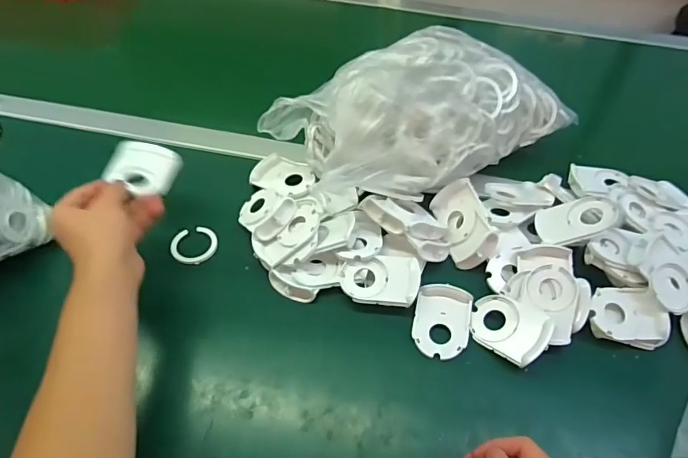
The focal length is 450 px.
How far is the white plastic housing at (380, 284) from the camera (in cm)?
48.2
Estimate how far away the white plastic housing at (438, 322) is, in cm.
47.4
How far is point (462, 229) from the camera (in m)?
0.516
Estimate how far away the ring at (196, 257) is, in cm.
52.5
